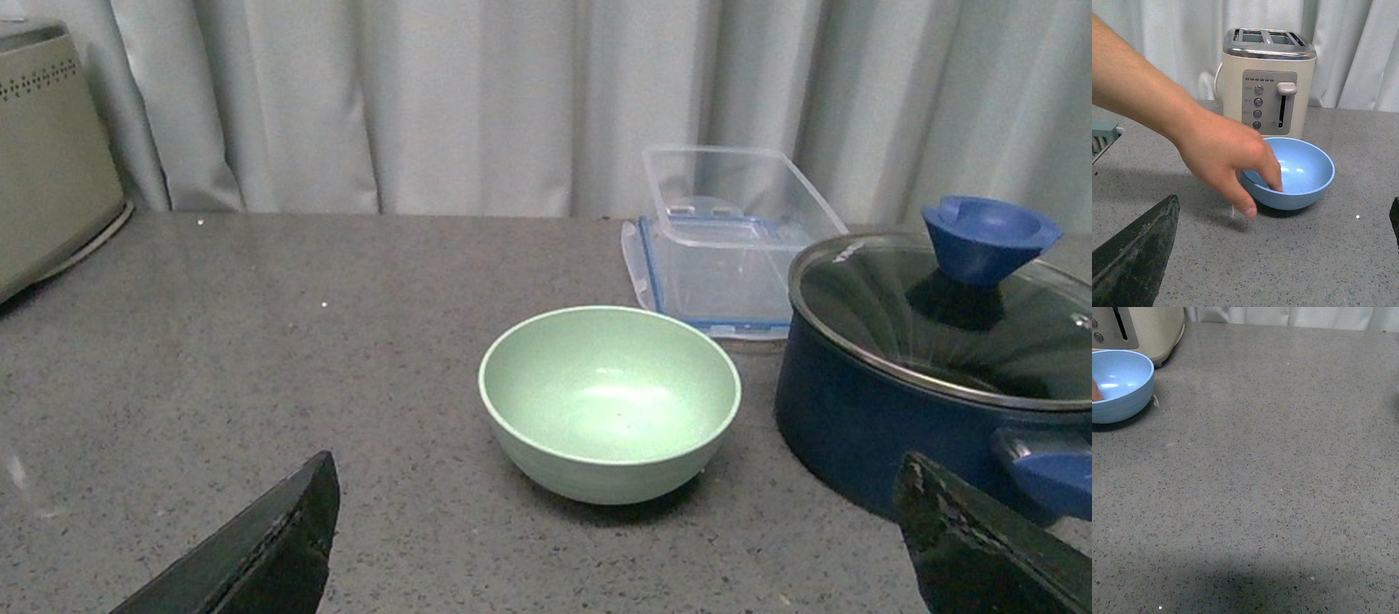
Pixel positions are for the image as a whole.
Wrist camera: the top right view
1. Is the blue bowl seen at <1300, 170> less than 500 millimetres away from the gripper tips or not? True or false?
True.
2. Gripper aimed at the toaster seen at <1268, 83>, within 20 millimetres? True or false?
False.
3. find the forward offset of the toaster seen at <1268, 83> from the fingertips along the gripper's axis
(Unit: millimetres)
333 millimetres.
